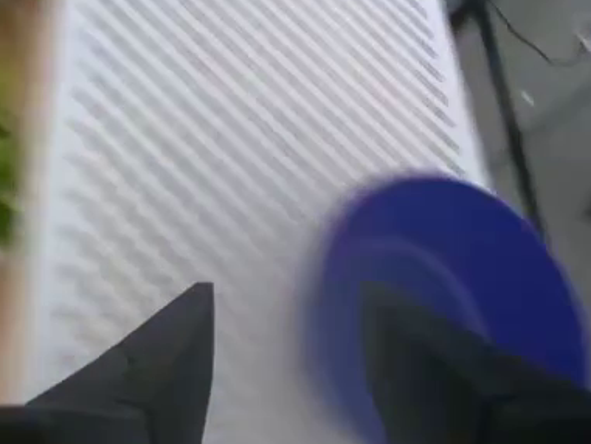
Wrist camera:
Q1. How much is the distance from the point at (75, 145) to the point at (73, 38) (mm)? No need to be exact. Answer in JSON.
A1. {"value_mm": 58}

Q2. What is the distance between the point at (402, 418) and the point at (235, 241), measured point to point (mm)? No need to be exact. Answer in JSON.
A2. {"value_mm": 140}

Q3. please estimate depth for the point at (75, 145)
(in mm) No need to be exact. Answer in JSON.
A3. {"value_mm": 207}

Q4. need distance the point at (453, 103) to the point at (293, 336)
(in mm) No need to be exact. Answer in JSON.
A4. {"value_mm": 172}

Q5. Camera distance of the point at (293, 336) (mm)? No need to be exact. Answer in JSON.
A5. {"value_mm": 213}

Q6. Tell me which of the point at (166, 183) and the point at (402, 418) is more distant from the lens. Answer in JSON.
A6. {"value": "point at (166, 183)"}

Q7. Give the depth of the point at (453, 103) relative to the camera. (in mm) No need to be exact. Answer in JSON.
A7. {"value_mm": 301}

